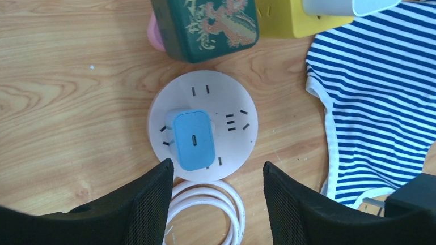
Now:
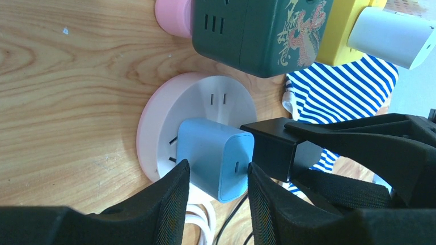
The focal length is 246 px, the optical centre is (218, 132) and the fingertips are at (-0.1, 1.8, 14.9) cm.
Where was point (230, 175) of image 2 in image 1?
[189, 148]
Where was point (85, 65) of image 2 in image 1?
[107, 86]
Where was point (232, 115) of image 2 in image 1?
[221, 104]
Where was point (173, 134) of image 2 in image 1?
[162, 124]
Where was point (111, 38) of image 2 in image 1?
[121, 64]
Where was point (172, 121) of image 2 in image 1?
[159, 115]
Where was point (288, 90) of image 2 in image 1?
[308, 75]
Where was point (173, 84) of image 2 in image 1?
[165, 87]
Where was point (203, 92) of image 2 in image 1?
[182, 87]
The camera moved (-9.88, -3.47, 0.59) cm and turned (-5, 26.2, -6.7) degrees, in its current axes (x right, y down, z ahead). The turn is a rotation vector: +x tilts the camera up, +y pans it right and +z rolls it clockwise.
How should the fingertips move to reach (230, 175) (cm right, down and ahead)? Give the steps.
Same point in image 1: (189, 148)
Lens distortion: small
With the camera's turn undone = (189, 148) rotated by (5, -26.2, 6.7) degrees = (58, 115)
Parallax in x = 58 − 230 = -172 px
Pixels from centre = 58 − 218 = -160 px
Depth = (focal length × move right − pixels from centre × move ahead) / parallax = (246 × (-9.88) − (-160) × 0.59) / (-172) = (-2430.48 − (-94.4)) / (-172) = -2336.08 / (-172) = 13.6 cm
Right of the camera = (x − centre x) × depth / focal length = (230 − 218) × 13.6 / 246 = 0.7 cm
Down from the camera = (y − centre y) × depth / focal length = (175 − 132) × 13.6 / 246 = 2.4 cm
Offset = (right, down, depth) − fingertips = (0.7, 2.4, 13.6) − (-0.1, 1.8, 14.9) = (0.8, 0.6, -1.3) cm
Would closing now pinch that exact spot? yes
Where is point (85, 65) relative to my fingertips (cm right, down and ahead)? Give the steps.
Same point in image 1: (107, 86)
Lens distortion: small
With the camera's turn undone = (107, 86) rotated by (5, -26.2, 6.7) degrees = (-75, 10)
Parallax in x = -75 − 85 = -160 px
Pixels from centre = -75 − 218 = -293 px
Depth = (focal length × move right − pixels from centre × move ahead) / parallax = (246 × (-9.88) − (-293) × 0.59) / (-160) = (-2430.48 − (-172.87)) / (-160) = -2257.61 / (-160) = 14.1 cm
Right of the camera = (x − centre x) × depth / focal length = (85 − 218) × 14.1 / 246 = -7.6 cm
Down from the camera = (y − centre y) × depth / focal length = (65 − 132) × 14.1 / 246 = -3.8 cm
Offset = (right, down, depth) − fingertips = (-7.6, -3.8, 14.1) − (-0.1, 1.8, 14.9) = (-7.5, -5.6, -0.8) cm
Would closing now pinch that exact spot? no
